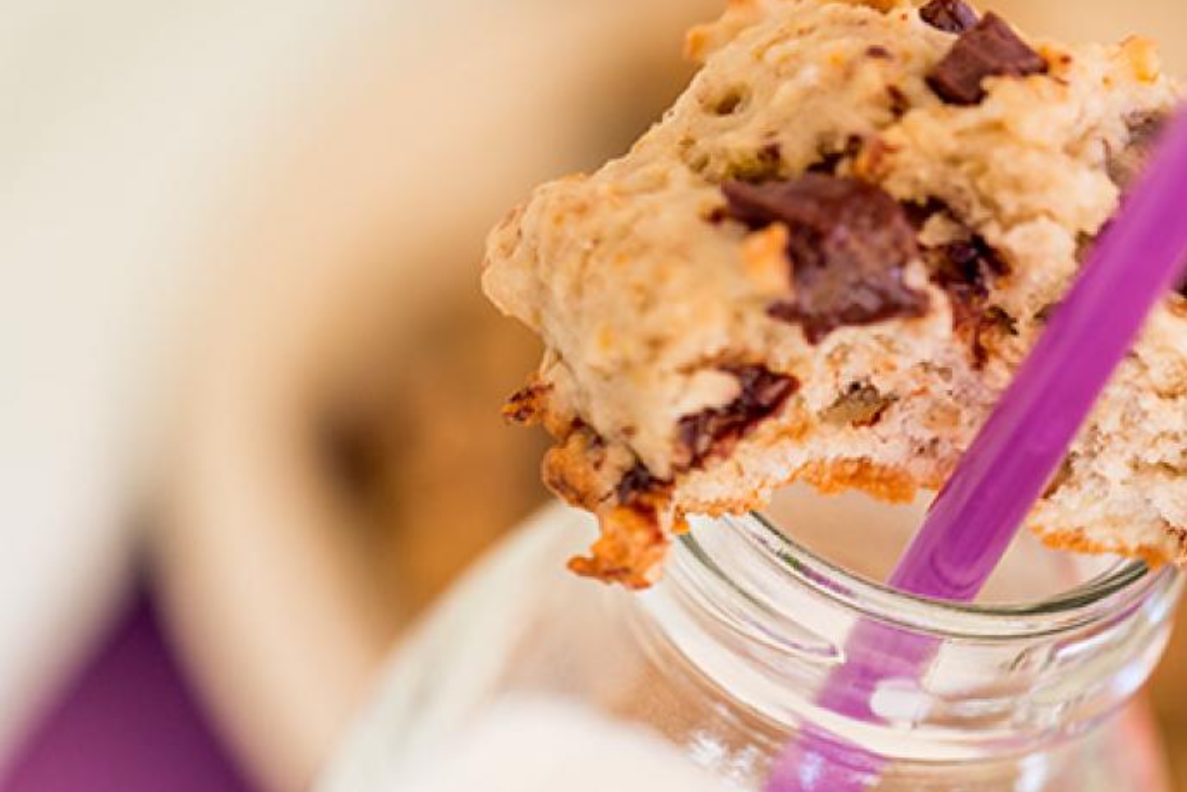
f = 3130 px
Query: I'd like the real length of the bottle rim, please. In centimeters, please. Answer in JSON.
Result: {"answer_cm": 4.5}
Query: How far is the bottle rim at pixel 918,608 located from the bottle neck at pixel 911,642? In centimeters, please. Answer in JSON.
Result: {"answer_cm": 0.7}
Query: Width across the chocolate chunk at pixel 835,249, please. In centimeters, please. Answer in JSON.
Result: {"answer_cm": 1.4}
